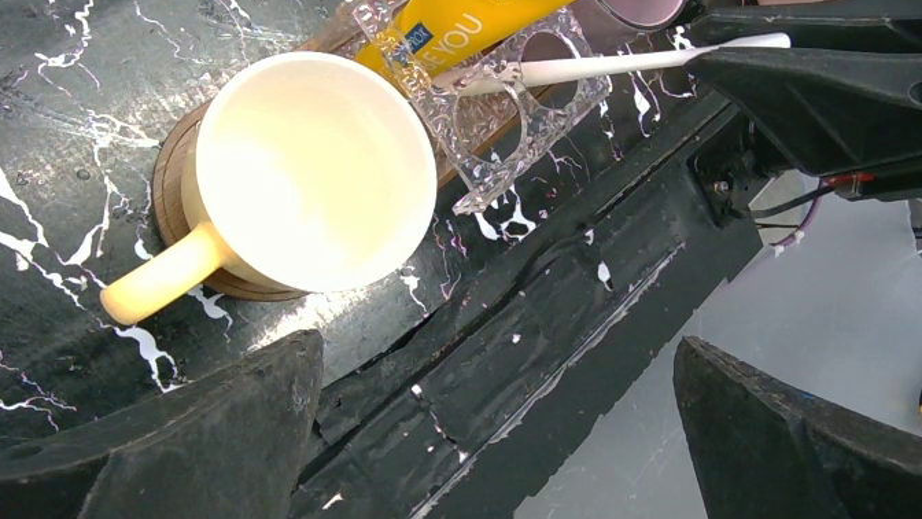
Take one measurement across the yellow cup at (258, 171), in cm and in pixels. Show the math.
Physical size ≈ 6.8 cm
Opposite edges: (242, 72), (277, 287)
Size in pixels = √((277 − 242)² + (287 − 72)²) = 218 px
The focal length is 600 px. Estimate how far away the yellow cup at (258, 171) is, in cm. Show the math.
Depth = focal length × physical size ÷ size in pixels = 600 × 6.8 ÷ 218 = 18.7 cm
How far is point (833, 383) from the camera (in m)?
0.624
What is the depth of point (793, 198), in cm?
57.4
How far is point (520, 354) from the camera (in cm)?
40.2
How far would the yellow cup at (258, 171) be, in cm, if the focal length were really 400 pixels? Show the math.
Depth = focal length × physical size ÷ size in pixels = 400 × 6.8 ÷ 218 = 12.5 cm
